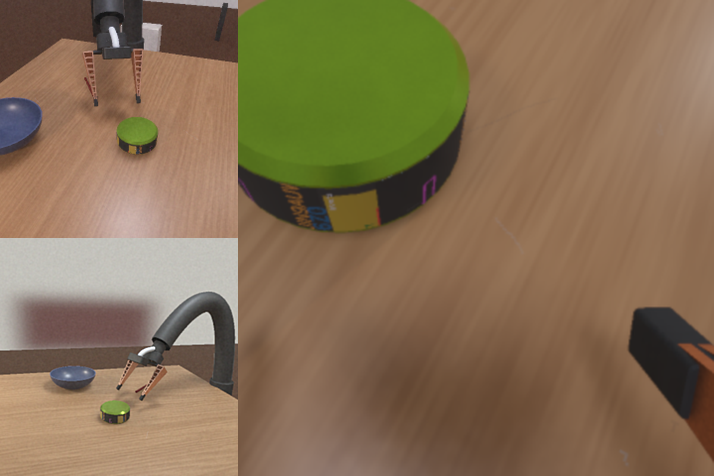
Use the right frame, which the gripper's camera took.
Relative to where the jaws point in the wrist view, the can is 4.6 centimeters up.
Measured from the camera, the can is 13.0 centimeters away.
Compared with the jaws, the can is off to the left.
